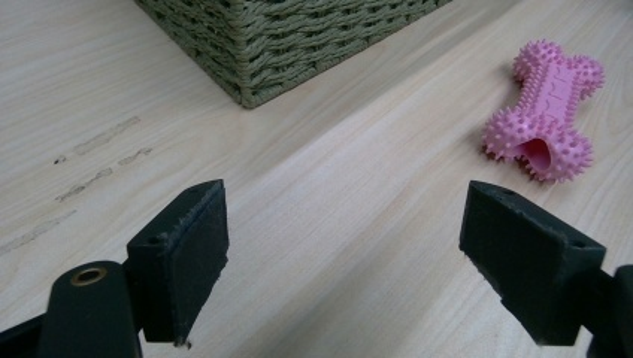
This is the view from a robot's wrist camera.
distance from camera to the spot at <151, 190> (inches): 6.8
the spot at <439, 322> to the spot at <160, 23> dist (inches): 10.6
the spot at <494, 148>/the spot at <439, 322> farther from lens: spot at <494, 148>
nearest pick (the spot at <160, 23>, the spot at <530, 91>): spot at <530, 91>
